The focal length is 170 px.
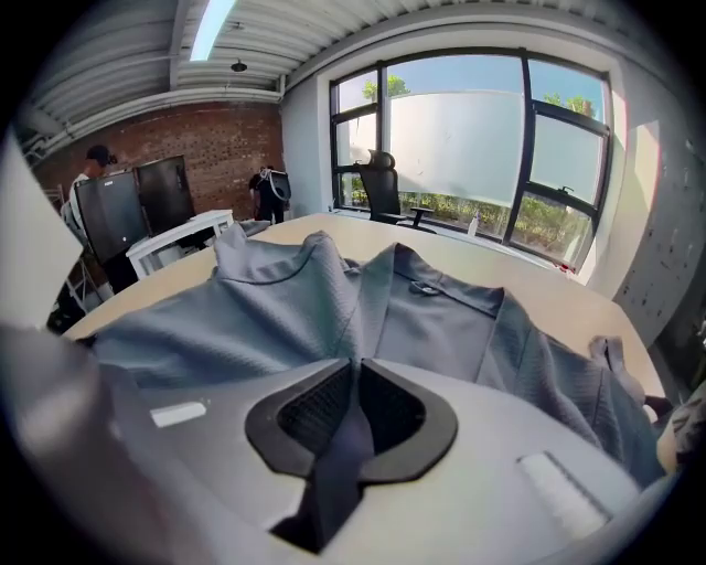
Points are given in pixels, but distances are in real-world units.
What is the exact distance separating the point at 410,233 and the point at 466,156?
5.933 ft

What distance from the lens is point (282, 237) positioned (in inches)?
15.29

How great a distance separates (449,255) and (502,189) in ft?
6.054

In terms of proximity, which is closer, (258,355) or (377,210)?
(258,355)

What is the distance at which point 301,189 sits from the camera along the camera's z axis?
2.646m

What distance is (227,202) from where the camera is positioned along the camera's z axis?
220.1 cm

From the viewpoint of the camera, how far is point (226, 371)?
108 mm

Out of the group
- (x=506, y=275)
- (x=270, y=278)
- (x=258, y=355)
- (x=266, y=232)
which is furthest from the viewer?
(x=266, y=232)

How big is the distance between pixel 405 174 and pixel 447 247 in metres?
2.008

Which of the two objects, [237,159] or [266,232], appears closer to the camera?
[266,232]

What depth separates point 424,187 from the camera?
1786mm

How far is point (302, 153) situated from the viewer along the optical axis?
7.431 ft

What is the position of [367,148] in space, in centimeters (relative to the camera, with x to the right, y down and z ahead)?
(12.7, -178.6, 193.9)

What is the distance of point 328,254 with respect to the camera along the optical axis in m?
0.198

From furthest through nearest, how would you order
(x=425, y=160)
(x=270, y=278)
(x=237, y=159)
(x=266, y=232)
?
1. (x=237, y=159)
2. (x=425, y=160)
3. (x=266, y=232)
4. (x=270, y=278)

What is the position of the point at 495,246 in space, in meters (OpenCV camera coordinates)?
(1.378, -0.316, 1.372)

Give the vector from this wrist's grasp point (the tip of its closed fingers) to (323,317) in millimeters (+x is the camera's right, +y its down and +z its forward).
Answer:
(-24, -18, 38)

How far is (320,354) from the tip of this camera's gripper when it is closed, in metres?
0.031

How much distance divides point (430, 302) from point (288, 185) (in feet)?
8.575

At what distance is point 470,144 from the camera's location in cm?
124.0

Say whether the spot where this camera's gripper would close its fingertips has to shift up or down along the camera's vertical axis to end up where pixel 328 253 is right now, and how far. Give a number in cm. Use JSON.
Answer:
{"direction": "up", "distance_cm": 8.4}

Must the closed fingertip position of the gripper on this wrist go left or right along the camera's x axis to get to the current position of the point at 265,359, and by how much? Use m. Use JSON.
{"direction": "left", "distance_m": 0.070}

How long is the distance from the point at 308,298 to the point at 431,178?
213.8 centimetres

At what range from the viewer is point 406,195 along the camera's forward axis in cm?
198.0

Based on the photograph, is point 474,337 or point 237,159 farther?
point 237,159

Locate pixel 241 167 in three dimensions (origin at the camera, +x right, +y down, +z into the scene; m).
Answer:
(-1.958, -1.848, 2.110)

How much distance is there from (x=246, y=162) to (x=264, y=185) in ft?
3.083
